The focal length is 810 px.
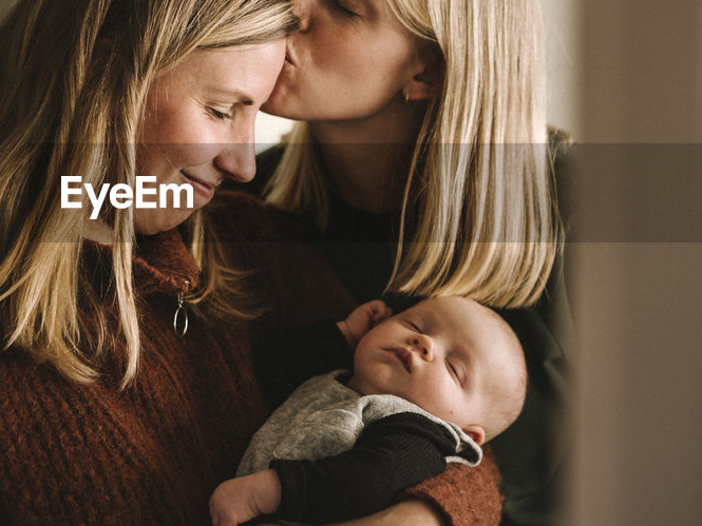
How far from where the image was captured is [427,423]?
0.88 metres

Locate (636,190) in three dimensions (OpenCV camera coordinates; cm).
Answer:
(37, -10, 112)

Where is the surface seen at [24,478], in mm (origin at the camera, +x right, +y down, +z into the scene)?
(-312, 207, 755)

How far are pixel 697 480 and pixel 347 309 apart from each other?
46 cm

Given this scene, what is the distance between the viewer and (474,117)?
1.11 metres

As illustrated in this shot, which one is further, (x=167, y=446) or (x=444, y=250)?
(x=444, y=250)

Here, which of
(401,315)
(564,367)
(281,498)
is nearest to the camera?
(281,498)

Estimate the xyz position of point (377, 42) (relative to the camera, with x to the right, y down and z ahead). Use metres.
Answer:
(0.03, -0.29, 1.04)

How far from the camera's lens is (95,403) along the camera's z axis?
800mm

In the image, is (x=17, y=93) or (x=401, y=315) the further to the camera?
(x=401, y=315)

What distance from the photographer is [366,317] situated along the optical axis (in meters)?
1.02

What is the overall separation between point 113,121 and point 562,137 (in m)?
0.77

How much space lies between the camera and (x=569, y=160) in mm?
1256

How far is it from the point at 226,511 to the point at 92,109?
16.5 inches

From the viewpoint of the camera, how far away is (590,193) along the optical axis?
4.00ft

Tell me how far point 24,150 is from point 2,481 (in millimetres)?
325

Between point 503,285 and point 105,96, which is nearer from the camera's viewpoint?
point 105,96

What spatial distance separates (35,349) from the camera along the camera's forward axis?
0.77 metres

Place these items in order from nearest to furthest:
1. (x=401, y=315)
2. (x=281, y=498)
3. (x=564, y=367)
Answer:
(x=281, y=498) < (x=401, y=315) < (x=564, y=367)

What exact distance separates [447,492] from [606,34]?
0.65 meters

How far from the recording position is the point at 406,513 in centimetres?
84

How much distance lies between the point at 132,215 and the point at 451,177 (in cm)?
46

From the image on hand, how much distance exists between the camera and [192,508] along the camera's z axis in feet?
2.79
